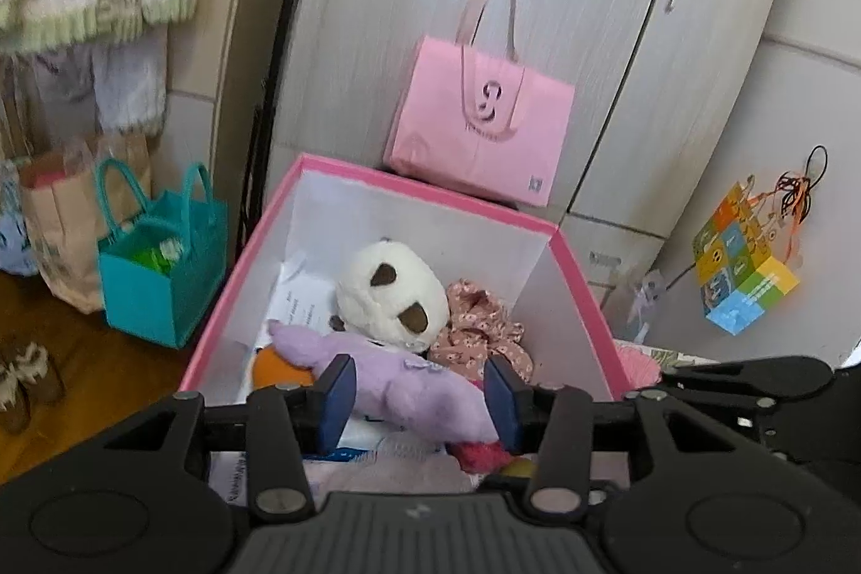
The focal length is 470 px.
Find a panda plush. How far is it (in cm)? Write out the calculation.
Position in the image: (390, 297)
Endpoints: (344, 274), (448, 315)
Apparent span = sqrt((448 - 344)**2 + (315 - 274)**2) = 112 px
Real span ~ 7.6 cm
Depth = focal length * real span / apparent span = 470 * 7.6 / 112 = 31.9 cm
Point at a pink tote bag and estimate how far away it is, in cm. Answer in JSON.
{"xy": [480, 124], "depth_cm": 83.9}
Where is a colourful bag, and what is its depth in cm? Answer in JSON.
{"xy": [149, 303], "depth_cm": 76.8}
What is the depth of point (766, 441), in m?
0.12
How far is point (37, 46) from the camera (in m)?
0.49
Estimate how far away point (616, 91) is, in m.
0.93
